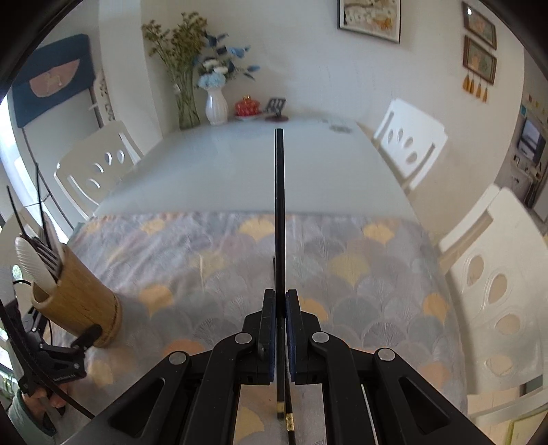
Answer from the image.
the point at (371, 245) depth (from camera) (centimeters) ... 29.9
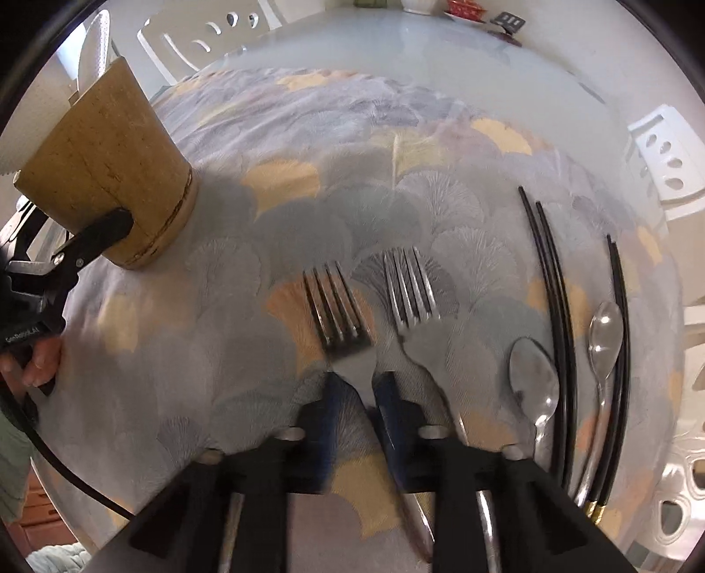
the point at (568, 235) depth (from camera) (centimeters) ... 14.2
